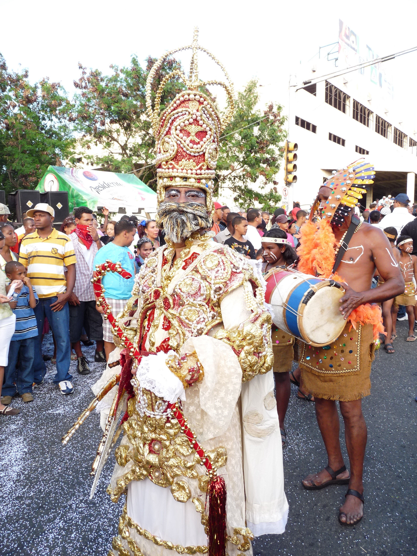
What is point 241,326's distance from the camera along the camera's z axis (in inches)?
70.5

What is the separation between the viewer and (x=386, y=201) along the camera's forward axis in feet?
48.1

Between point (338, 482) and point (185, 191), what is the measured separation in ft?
8.69

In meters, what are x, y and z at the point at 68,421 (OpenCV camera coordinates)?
(-1.50, 1.55, 4.21)

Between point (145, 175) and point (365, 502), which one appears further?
point (145, 175)

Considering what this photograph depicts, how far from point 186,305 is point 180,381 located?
378 mm

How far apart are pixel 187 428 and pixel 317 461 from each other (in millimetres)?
2203

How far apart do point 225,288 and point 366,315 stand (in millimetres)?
1437

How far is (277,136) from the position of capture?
16031mm

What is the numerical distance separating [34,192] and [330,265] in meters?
7.37

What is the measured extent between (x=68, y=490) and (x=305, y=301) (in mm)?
2392

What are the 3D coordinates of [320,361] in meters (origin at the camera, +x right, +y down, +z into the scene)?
(0.84, 0.62, 2.91)

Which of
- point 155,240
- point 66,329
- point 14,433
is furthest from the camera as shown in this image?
point 155,240

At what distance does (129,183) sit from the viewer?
1365 cm

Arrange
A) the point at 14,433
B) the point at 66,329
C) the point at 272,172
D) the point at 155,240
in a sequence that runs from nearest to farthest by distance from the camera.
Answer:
the point at 14,433 < the point at 66,329 < the point at 155,240 < the point at 272,172

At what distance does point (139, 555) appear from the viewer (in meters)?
1.94

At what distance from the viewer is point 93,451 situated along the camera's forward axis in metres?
3.64

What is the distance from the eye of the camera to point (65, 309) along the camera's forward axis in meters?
5.12

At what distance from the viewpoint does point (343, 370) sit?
9.27ft

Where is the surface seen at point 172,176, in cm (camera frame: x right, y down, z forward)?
(-18, -52, 201)

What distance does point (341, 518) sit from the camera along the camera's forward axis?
2.75 meters

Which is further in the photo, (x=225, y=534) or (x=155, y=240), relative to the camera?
(x=155, y=240)

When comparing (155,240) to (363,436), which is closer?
(363,436)
